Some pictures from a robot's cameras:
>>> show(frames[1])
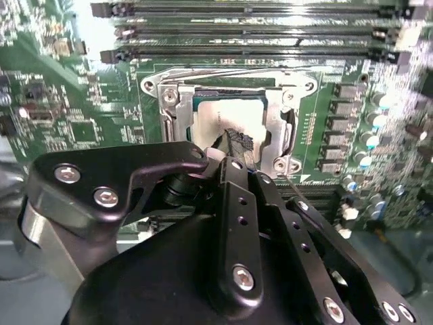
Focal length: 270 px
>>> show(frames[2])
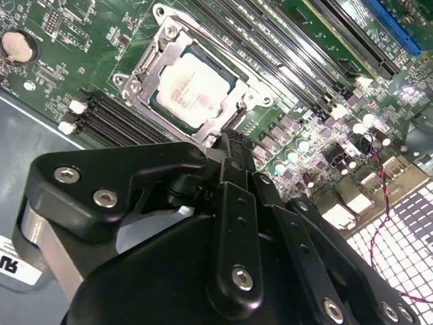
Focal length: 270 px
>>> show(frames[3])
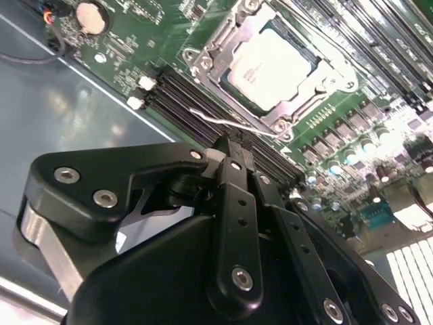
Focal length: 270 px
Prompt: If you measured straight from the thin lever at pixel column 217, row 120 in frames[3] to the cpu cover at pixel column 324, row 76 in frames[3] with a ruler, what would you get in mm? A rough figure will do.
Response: 82 mm.

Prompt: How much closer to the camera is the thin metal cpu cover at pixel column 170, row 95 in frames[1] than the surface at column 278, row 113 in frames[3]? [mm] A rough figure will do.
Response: 36 mm.

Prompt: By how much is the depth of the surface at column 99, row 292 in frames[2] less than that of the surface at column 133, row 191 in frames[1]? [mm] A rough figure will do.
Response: 41 mm.

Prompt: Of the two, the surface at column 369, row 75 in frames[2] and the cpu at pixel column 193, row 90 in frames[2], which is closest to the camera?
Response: The surface at column 369, row 75 in frames[2].

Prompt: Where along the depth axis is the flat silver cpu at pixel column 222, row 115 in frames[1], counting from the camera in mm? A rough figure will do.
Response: 158 mm.

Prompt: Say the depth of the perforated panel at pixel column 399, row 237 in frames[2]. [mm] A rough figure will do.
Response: 180 mm.

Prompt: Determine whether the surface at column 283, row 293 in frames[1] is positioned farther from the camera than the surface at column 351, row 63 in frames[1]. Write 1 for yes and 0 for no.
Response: 0

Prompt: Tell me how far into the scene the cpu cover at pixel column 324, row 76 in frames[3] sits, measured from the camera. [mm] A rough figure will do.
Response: 168 mm.

